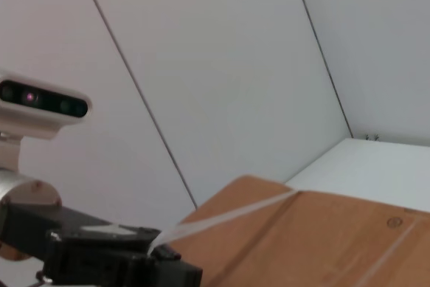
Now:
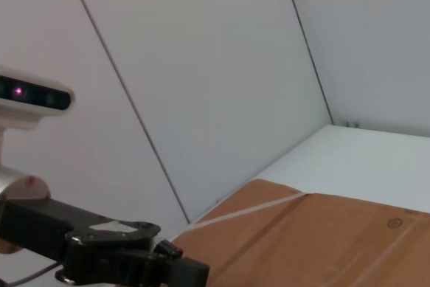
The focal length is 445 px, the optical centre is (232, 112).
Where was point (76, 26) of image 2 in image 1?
[99, 42]
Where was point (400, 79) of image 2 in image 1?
[419, 91]
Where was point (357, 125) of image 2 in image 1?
[376, 138]
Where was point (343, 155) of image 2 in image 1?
[361, 167]
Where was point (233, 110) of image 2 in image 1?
[251, 122]
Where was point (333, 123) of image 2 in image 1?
[352, 136]
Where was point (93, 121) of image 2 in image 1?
[115, 133]
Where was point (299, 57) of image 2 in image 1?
[316, 70]
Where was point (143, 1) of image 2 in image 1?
[164, 16]
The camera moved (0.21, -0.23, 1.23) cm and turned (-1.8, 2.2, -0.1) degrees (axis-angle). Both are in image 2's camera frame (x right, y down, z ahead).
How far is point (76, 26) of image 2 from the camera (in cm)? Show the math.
In image 1: (99, 42)
Lens distortion: small
Corrected for the turn = (99, 42) rotated by (1.8, -2.2, 0.1) degrees = (80, 26)
Disparity in x = 80 − 76 = 4 px, too small to triangulate
Estimated depth ≈ 77.1 cm
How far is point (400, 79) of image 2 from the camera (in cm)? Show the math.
In image 1: (419, 91)
Lens distortion: small
Corrected for the turn = (419, 91) rotated by (1.8, -2.2, 0.1) degrees = (400, 78)
Disparity in y = 78 − 79 = -1 px, too small to triangulate
Estimated depth ≈ 85.7 cm
